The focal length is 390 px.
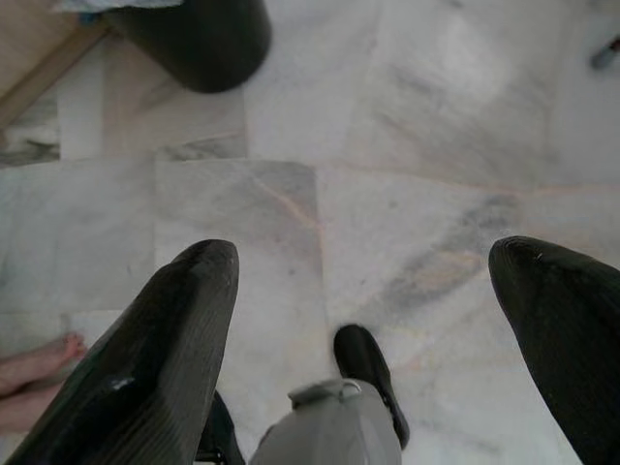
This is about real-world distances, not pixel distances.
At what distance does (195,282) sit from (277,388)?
62.9 cm

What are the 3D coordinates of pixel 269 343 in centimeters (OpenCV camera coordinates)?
(-6.3, 19.2, 66.1)

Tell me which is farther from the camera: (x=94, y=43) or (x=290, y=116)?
(x=94, y=43)

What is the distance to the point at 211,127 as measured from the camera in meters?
0.778

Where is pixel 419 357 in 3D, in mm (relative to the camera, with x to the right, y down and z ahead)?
(177, 200, 608)

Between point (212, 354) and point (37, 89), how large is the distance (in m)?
1.033

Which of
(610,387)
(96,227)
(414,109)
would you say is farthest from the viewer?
(96,227)

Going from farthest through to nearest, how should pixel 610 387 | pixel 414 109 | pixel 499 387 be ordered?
pixel 414 109 → pixel 499 387 → pixel 610 387

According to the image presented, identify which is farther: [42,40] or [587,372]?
[42,40]

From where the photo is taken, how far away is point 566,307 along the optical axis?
7.0 centimetres

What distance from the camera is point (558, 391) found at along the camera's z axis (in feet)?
0.246

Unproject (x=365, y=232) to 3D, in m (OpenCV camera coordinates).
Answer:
(0.099, 0.004, 0.658)

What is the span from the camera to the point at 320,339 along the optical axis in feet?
2.113

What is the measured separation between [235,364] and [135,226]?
346mm

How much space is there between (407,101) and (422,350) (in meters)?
0.425

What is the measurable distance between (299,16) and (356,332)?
61.7 centimetres

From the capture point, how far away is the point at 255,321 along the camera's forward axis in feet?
2.207

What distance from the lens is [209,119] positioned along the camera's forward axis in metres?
0.784

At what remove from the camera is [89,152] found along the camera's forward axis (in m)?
0.844

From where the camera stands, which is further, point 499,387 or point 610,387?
point 499,387

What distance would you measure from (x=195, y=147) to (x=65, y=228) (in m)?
0.336

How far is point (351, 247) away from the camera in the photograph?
0.660 metres

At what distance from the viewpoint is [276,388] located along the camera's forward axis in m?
0.646
